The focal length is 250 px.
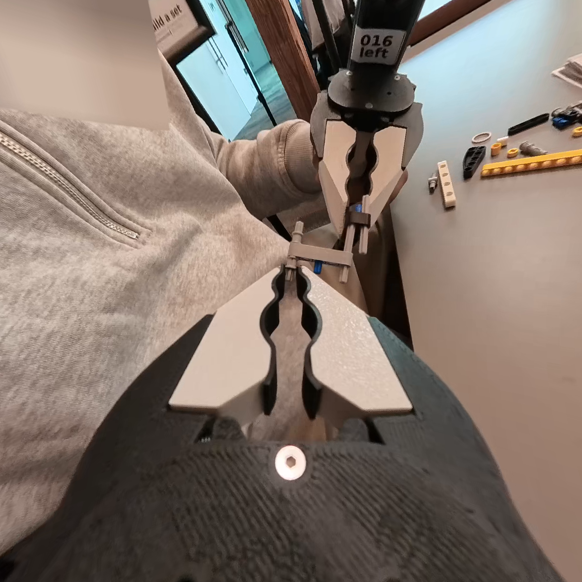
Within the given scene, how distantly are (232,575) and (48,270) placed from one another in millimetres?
178

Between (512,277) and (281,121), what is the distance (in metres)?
3.50

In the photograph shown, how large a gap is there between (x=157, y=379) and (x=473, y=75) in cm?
52.2

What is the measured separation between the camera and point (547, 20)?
34.0cm

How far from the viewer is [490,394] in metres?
0.14

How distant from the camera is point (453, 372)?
0.16 m

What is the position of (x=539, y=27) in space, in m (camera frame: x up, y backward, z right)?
(0.360, -0.339, 0.340)

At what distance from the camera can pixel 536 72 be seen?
28.9 cm

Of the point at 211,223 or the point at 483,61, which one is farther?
the point at 483,61

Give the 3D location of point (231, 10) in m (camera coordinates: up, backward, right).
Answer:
(4.490, -4.001, -0.941)

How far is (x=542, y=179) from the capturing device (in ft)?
0.67

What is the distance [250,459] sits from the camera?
50 millimetres

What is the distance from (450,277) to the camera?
19.3cm

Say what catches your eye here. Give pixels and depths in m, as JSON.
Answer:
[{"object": "short white beam", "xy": [446, 188], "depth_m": 0.239}, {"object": "thin grey axle", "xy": [296, 249], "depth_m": 0.154}, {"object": "long yellow beam", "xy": [536, 164], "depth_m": 0.208}]

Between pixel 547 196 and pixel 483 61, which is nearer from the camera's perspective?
pixel 547 196

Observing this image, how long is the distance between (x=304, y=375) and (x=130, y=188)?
0.22 metres

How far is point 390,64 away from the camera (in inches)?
8.42
